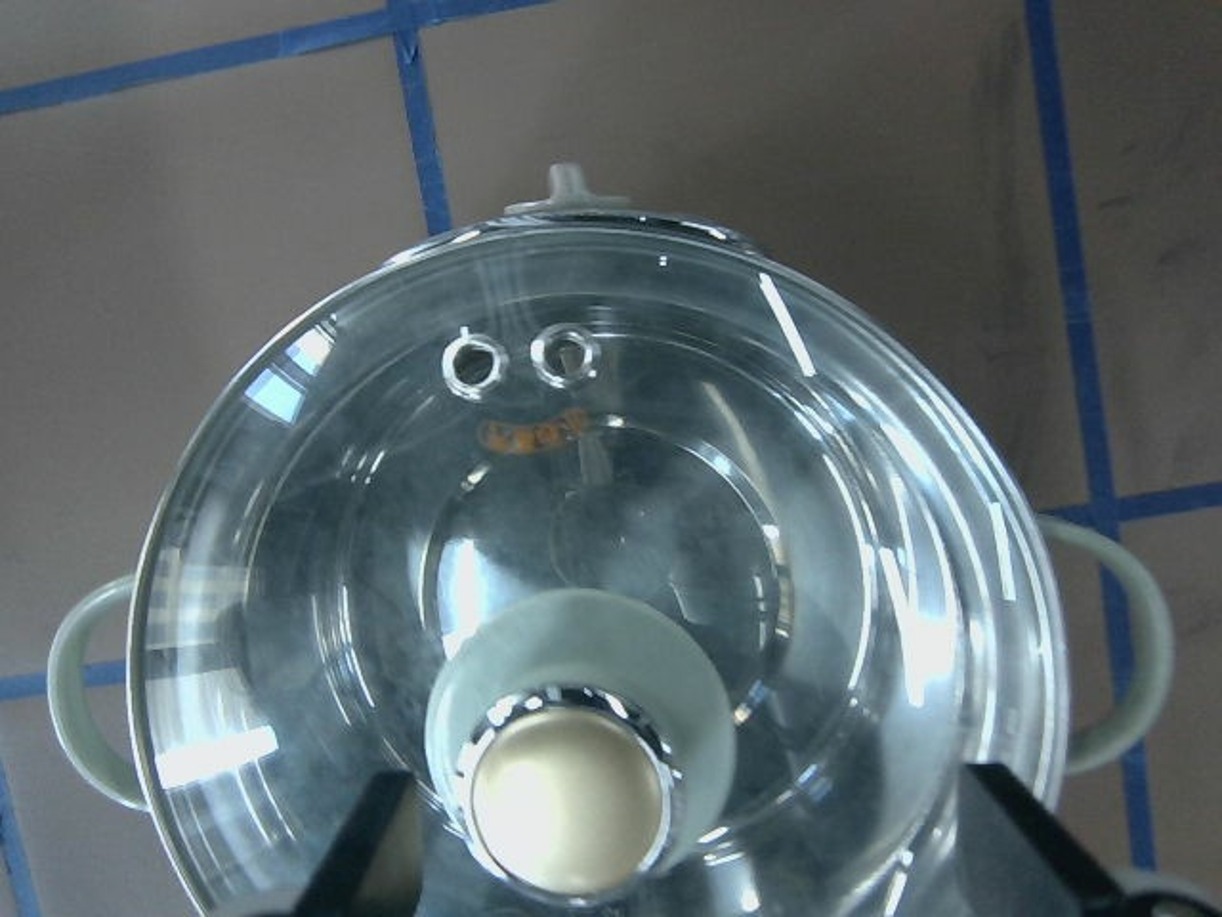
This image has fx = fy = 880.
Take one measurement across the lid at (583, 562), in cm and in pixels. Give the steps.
Actual size ≈ 22.7 cm
Edges: (146, 562), (1047, 562)
Apparent size = 1047 - 146 = 901 px
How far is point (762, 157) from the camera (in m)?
0.34
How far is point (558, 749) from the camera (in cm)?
16.5
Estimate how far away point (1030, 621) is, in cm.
22.4
